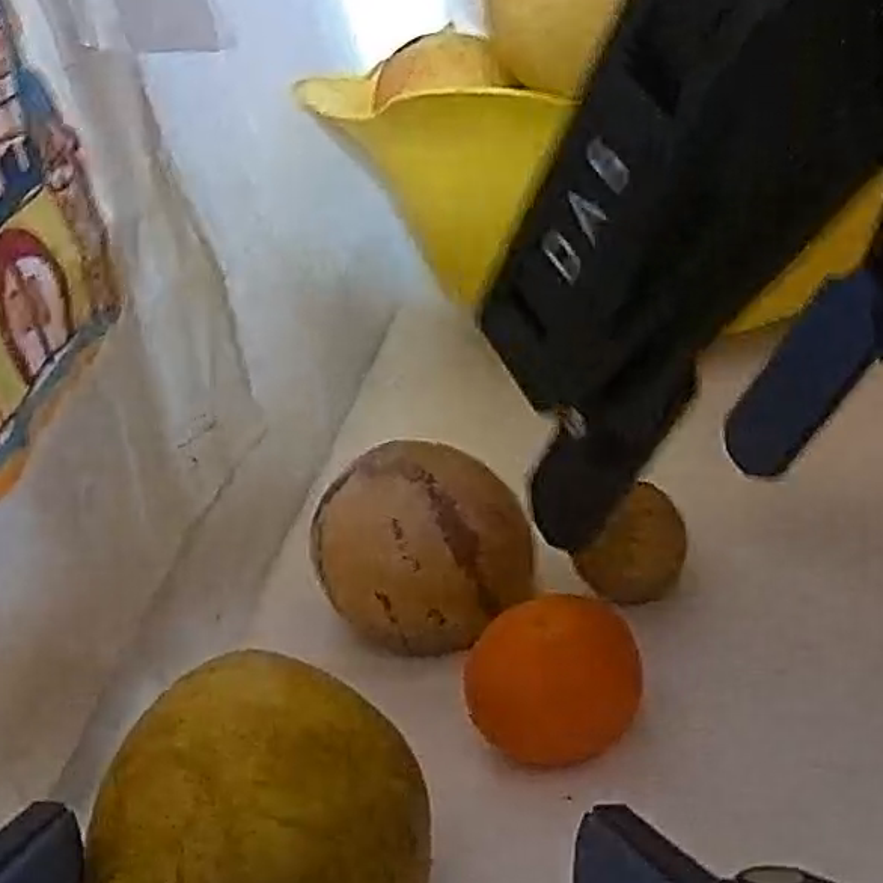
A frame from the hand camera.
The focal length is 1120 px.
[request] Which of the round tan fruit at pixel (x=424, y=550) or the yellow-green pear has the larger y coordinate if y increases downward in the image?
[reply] the yellow-green pear
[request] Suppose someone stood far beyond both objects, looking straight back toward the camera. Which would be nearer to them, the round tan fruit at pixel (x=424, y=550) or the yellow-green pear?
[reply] the round tan fruit
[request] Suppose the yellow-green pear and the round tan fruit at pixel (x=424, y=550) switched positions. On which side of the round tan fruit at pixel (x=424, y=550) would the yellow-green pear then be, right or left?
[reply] right
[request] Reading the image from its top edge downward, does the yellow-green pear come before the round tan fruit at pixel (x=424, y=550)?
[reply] no
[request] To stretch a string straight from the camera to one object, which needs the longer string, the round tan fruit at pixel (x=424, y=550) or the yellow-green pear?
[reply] the round tan fruit
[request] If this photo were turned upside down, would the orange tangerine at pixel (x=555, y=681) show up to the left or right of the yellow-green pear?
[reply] left
